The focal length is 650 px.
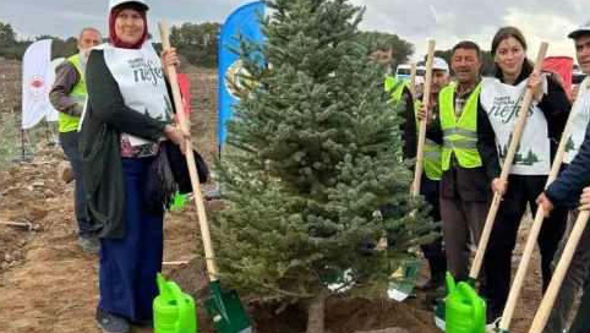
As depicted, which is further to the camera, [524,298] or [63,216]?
[63,216]

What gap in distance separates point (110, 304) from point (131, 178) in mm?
904

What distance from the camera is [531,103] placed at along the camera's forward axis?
445 cm

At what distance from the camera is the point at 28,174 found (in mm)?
10742

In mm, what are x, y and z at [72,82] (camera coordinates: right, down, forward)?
(-2075, -783, 6207)

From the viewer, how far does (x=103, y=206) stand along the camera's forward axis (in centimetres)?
432

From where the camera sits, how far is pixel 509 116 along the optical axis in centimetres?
450

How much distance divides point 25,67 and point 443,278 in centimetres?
870

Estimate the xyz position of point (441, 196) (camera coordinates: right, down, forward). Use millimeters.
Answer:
(1155, 236, 5099)

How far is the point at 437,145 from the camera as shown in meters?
5.62

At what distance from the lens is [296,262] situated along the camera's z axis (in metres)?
3.78

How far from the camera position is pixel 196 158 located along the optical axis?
15.5ft

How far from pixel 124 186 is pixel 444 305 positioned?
2357mm

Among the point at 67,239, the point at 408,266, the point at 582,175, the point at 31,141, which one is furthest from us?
the point at 31,141

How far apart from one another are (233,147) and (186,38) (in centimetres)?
4620

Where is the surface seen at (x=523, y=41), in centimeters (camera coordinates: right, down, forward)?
(160, -88, 452)

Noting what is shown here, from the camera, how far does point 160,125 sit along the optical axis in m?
4.29

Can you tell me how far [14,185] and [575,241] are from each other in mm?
8639

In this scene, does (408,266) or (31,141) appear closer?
(408,266)

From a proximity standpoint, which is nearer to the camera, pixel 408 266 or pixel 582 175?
pixel 582 175

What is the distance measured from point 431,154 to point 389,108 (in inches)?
68.5

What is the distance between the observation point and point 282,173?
4061 mm

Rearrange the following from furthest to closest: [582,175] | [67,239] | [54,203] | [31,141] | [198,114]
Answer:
[198,114]
[31,141]
[54,203]
[67,239]
[582,175]
